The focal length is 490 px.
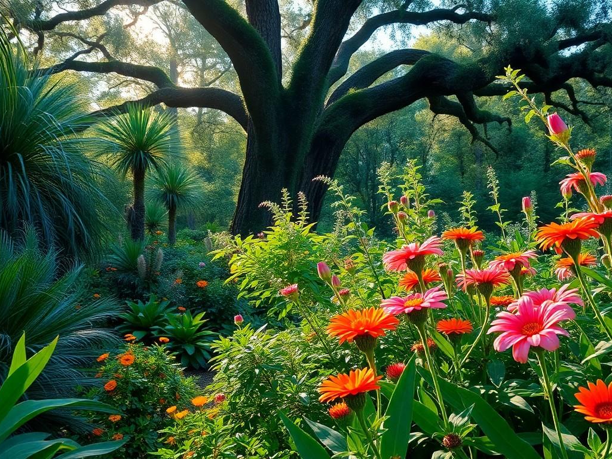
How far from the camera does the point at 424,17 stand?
31.7 feet

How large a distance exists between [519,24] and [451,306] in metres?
6.83

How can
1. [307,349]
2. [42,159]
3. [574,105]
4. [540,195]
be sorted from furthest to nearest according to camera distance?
[540,195] > [574,105] > [42,159] > [307,349]

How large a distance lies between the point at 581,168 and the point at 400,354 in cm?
69

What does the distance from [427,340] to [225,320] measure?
4007 mm

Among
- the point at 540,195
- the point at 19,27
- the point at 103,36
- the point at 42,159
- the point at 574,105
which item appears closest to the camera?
the point at 42,159

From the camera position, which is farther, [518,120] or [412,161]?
[518,120]

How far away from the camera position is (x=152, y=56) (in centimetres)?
1578

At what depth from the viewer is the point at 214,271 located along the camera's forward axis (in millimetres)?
5635

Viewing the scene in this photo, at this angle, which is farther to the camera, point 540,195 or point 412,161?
point 540,195

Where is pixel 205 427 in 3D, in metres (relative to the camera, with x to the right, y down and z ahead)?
(-0.29, 0.58, 1.45)

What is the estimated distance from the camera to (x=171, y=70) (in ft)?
79.6

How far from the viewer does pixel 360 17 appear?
36.1ft

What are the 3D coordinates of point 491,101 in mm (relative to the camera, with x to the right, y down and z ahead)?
(8418, -5808, 21805)

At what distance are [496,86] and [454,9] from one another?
91.3 inches

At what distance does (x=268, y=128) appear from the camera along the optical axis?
585 cm

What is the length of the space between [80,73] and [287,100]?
975 centimetres

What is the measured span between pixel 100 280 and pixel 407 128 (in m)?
15.2

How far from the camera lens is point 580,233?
0.86 metres

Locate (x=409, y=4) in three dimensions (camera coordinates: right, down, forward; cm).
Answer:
(209, -451, 973)

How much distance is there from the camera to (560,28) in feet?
24.6

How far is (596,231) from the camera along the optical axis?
90 centimetres

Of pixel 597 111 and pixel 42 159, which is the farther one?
pixel 597 111
